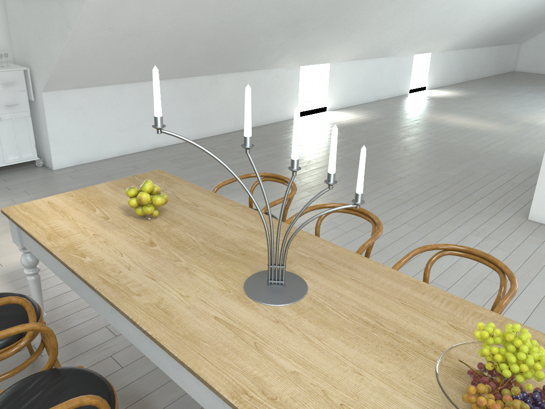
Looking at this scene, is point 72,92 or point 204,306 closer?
point 204,306

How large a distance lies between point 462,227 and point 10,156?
193 inches

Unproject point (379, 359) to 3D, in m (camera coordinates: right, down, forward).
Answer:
(0.35, 0.56, 1.56)

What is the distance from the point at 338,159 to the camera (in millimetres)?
6246

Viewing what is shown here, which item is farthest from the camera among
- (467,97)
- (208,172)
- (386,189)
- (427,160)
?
(467,97)

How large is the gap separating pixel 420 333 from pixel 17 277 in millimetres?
2922

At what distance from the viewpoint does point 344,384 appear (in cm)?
145

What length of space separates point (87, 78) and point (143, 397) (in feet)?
13.2

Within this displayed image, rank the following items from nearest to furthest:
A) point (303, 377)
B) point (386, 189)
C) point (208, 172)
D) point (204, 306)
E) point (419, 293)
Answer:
point (303, 377) < point (204, 306) < point (419, 293) < point (386, 189) < point (208, 172)

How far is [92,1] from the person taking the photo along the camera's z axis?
161 inches

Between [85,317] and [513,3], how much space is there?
432 inches

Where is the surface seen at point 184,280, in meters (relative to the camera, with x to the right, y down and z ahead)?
(-0.36, 0.38, 1.96)

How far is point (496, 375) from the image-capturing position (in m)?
1.32

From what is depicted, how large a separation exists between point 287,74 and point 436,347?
687 centimetres

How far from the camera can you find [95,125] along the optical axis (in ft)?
18.9

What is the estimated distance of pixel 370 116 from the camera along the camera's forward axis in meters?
8.79

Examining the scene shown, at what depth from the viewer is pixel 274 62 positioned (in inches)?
294

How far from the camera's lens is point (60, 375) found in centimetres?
186

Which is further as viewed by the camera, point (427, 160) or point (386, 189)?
point (427, 160)

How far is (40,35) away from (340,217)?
3.58 m

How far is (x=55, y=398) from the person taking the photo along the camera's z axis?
1754mm

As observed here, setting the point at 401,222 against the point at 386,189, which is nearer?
the point at 401,222

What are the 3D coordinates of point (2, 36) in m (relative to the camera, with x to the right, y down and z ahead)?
(-3.10, -1.77, 5.42)
